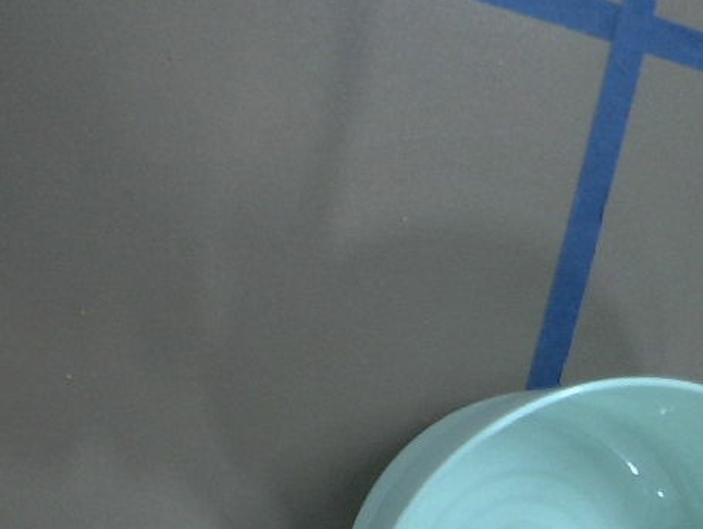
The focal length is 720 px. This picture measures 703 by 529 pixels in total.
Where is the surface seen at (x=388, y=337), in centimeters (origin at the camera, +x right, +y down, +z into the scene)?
(1.0, 1.9, 18.7)

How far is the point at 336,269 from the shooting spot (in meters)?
0.182

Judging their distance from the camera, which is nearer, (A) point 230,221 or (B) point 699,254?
(A) point 230,221

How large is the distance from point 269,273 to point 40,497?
0.257 feet

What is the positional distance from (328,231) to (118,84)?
0.061 metres

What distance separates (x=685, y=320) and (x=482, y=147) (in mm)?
77

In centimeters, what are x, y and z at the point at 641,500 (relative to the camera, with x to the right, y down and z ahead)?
(7.8, 6.4, 19.9)

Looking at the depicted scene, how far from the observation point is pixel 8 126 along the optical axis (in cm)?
16.0

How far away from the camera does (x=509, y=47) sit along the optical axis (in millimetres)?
187

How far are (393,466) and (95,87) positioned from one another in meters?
0.120

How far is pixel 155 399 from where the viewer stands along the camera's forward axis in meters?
0.175

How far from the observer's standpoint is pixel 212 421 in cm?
17.9

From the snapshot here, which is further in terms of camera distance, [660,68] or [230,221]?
[660,68]

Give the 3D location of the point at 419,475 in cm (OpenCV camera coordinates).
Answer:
(1.6, 5.0, 17.0)

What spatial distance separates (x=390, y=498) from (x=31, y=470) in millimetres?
88

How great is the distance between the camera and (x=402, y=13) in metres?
0.179

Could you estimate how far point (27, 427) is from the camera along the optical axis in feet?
0.550

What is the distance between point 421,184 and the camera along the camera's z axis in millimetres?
185

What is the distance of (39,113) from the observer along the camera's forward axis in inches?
6.35

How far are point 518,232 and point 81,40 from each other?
0.119m

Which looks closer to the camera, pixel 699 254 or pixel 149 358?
pixel 149 358
